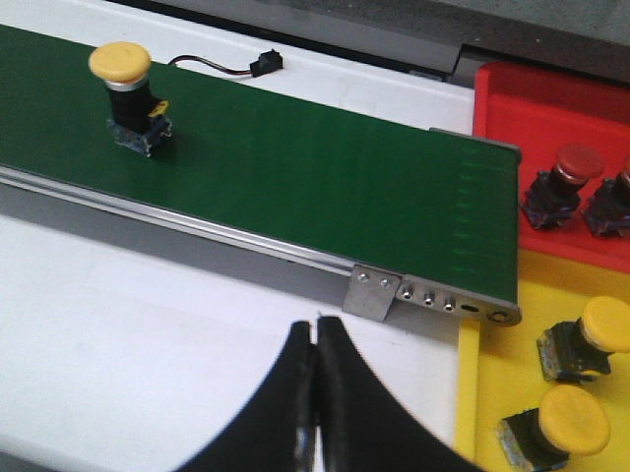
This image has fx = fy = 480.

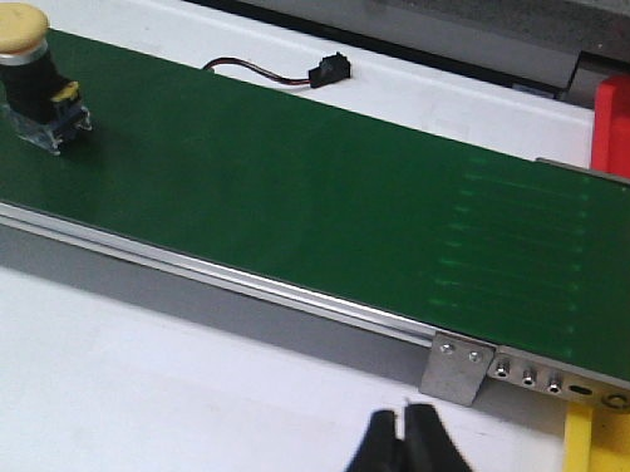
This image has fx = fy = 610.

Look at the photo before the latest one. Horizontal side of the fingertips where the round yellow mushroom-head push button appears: right
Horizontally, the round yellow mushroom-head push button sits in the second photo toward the left.
